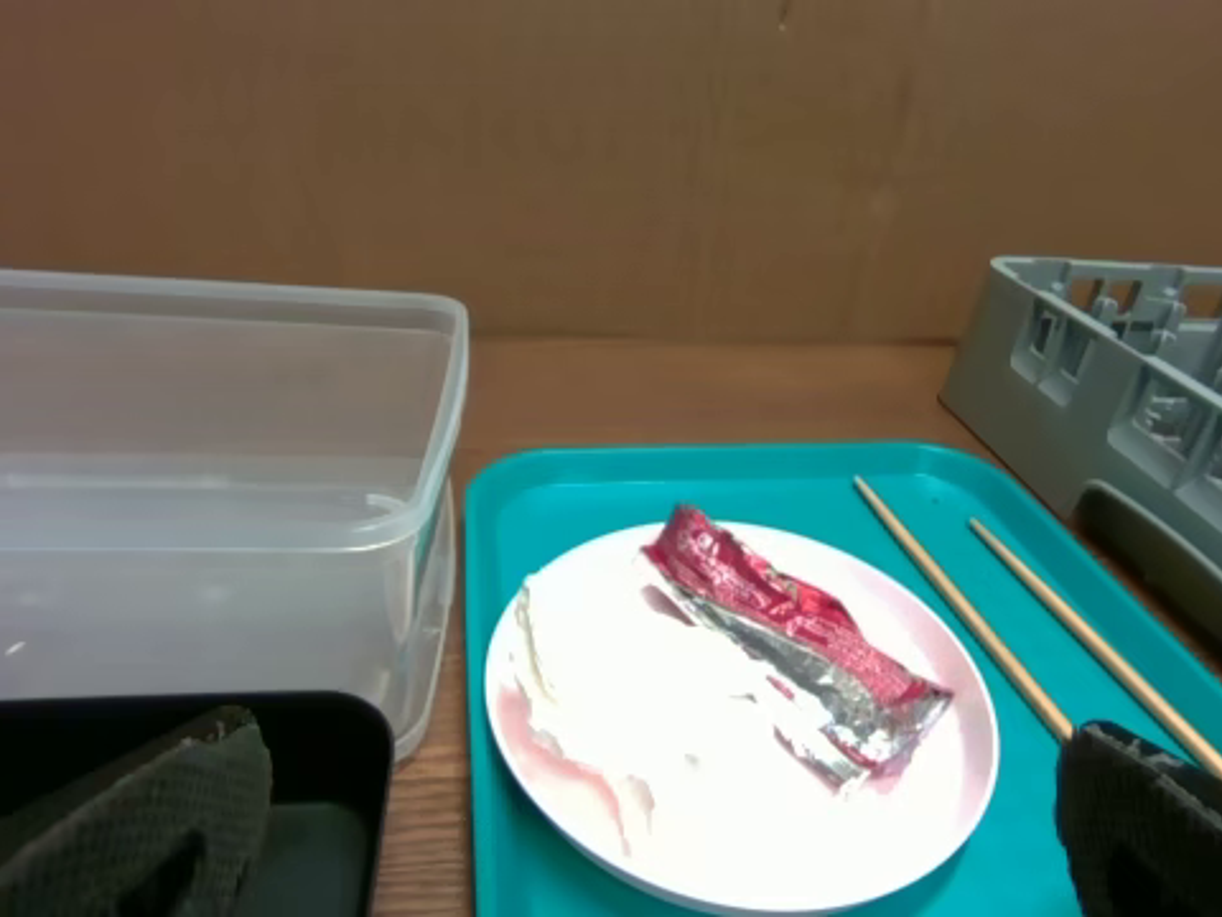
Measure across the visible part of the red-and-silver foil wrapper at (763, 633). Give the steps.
Physical span ≈ 12.7 cm
Edges: (653, 543), (909, 753)
Apparent span = sqrt((909 - 653)^2 + (753 - 543)^2) = 331 px
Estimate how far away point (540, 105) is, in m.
0.525
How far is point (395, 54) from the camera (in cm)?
49.6
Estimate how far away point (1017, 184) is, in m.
0.617
